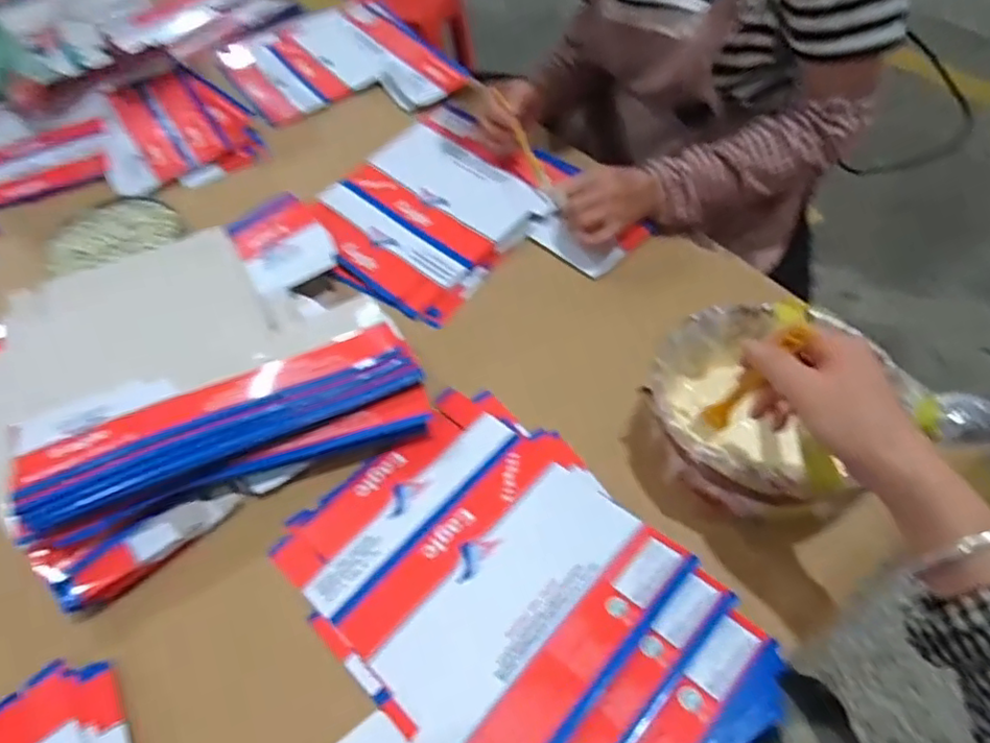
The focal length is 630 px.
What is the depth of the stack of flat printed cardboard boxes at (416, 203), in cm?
80.2
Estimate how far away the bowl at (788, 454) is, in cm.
54.2
